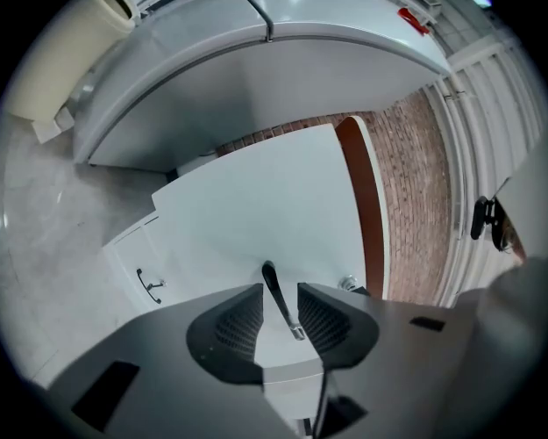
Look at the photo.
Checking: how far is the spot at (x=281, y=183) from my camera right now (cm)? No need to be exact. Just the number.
10
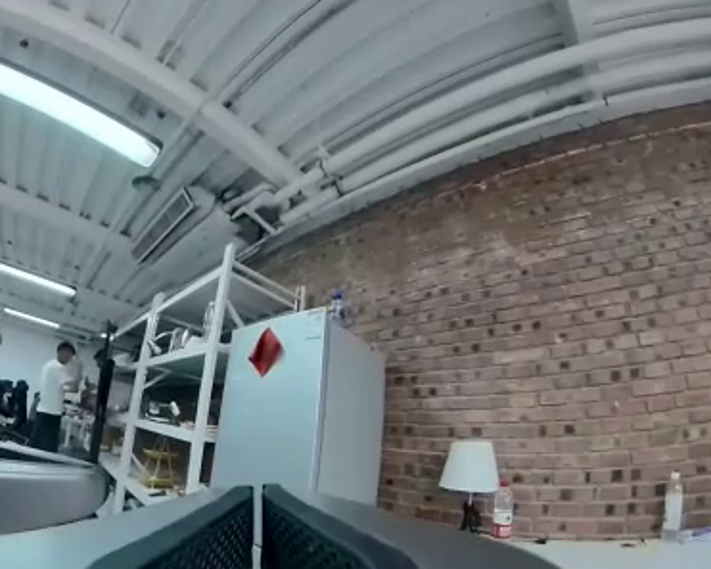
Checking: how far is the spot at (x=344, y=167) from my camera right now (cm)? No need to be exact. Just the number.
166
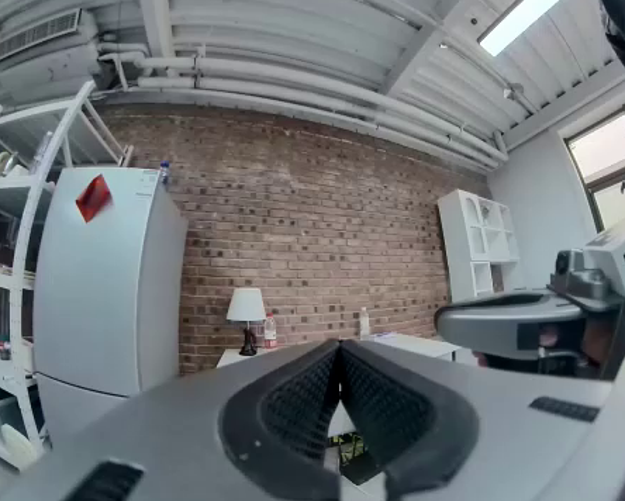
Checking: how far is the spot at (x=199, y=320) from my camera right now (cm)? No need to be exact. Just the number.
117
